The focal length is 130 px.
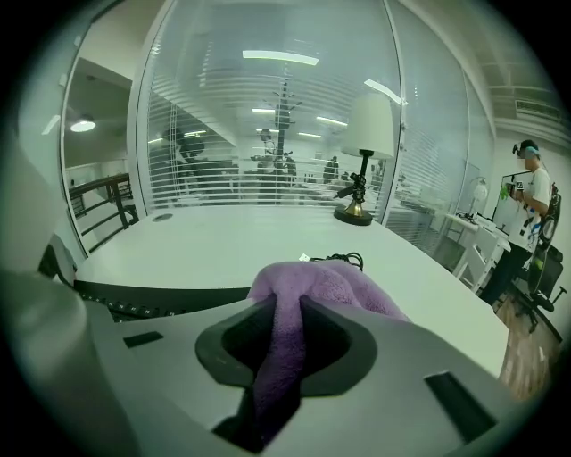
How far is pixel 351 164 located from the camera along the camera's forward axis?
1.574ft

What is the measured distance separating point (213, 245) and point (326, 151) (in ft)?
1.565

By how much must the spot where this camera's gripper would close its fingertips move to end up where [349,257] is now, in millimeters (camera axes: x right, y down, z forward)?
(108, -6, 98)

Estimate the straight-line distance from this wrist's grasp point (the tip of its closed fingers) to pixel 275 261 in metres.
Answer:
0.101

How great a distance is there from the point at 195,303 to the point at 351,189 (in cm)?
47.3

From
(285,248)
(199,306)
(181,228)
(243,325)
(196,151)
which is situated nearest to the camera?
(243,325)

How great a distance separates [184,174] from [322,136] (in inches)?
20.34

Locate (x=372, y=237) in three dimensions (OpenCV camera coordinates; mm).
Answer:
(218, 23, 309)

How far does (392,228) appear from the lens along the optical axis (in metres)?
0.670

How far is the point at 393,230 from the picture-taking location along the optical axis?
2.239 feet

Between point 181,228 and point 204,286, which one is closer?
point 204,286

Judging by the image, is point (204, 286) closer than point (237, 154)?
Yes

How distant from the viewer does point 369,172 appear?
520 millimetres

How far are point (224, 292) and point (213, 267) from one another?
0.082 metres

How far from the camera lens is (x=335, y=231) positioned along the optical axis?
0.324m

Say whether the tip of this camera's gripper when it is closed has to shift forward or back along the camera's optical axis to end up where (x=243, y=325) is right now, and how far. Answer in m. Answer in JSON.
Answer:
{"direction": "back", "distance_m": 0.042}

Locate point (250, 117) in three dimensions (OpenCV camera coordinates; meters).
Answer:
(-0.121, -0.367, 0.361)

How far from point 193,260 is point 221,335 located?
186 mm

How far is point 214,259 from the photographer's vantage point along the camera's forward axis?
7.82 inches

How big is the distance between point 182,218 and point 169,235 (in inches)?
4.27

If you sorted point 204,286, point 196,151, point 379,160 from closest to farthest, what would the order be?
point 204,286 < point 196,151 < point 379,160

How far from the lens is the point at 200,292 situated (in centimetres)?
11.2

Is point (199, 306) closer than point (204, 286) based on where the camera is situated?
Yes

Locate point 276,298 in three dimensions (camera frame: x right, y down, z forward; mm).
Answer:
(-8, 54, 97)

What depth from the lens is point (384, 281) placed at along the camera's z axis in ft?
0.563

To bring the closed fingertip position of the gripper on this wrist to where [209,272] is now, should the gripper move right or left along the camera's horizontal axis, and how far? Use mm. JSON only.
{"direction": "left", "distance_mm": 104}

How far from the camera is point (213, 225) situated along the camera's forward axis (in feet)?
1.022
